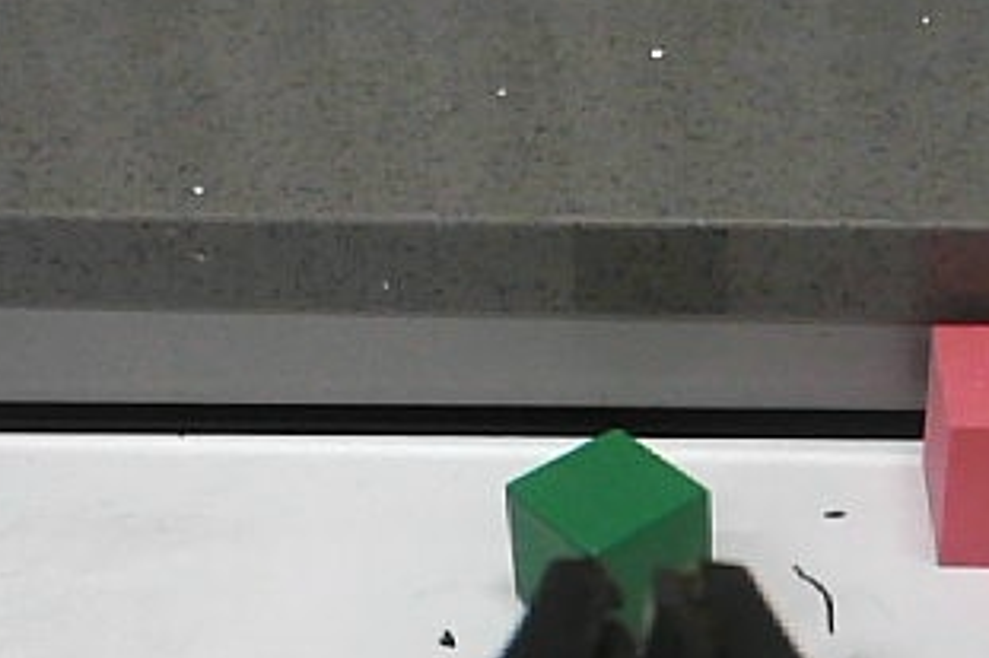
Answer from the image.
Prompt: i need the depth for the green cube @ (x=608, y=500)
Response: Estimated at 49.0 centimeters.

